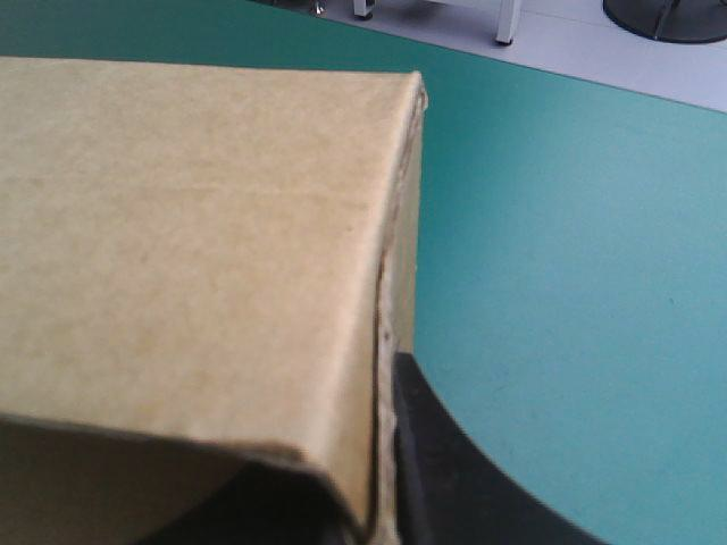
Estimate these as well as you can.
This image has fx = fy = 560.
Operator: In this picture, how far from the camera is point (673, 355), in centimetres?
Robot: 33.3
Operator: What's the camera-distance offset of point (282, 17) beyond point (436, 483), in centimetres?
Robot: 56.3
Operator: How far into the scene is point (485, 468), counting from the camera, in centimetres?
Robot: 7.8
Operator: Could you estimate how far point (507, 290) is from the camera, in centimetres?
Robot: 36.8
